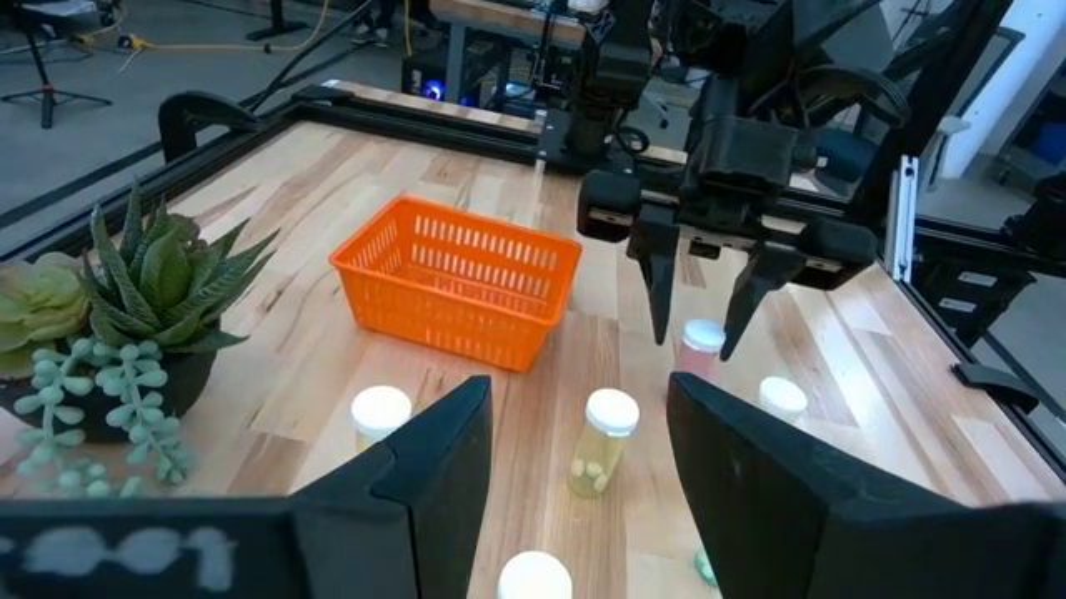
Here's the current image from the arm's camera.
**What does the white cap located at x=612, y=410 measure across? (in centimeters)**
2.6 cm

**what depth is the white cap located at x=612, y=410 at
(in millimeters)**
270 mm

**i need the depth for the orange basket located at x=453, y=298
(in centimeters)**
33.2 cm

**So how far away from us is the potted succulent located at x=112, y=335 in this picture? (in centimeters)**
23.2 cm

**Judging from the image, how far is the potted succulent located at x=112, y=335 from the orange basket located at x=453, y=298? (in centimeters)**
16.8 cm

